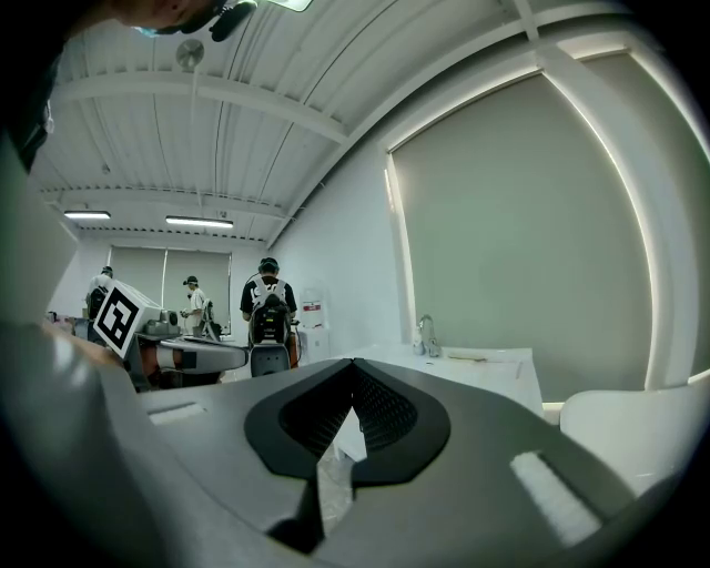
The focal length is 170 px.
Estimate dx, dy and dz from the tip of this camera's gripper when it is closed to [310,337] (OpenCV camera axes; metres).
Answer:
(-0.485, 0.581, 1.596)

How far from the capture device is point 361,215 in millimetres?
1516

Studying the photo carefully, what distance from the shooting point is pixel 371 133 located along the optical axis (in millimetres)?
1456

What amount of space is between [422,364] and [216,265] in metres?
4.917

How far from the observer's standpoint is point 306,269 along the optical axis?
2388 millimetres

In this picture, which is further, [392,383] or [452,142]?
[452,142]

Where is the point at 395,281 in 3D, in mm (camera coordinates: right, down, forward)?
(282, 19, 1182)

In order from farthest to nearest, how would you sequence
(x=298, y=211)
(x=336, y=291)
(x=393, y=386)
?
(x=298, y=211), (x=336, y=291), (x=393, y=386)

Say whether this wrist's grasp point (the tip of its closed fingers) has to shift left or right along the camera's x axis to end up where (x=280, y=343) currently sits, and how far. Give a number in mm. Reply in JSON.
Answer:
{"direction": "left", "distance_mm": 660}

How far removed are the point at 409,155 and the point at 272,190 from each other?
217.3 centimetres

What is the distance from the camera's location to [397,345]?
111.4 centimetres

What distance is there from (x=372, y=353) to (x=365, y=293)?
0.506 metres

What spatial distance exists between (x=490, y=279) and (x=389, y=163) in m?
1.335

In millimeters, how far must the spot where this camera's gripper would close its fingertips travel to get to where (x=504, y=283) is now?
1082

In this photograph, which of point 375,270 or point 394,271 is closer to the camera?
point 394,271

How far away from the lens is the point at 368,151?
1472 mm

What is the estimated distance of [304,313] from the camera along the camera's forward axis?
1809 mm

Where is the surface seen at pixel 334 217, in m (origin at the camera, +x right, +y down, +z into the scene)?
(-0.252, -0.706, 1.880)

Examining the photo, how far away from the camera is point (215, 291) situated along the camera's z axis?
3525 mm

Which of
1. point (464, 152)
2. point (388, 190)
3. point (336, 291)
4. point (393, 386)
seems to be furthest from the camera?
point (336, 291)

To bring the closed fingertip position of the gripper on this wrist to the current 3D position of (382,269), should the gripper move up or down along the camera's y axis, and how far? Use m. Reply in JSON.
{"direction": "up", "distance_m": 0.128}

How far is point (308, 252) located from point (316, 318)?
3.294ft

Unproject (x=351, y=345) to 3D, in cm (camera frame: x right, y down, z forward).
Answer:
(-4.8, 64.3, 154.2)

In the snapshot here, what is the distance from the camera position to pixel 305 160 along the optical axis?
1862 mm

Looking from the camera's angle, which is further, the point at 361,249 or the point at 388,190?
the point at 361,249

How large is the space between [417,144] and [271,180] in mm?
2048

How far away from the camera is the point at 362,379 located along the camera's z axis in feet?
0.313
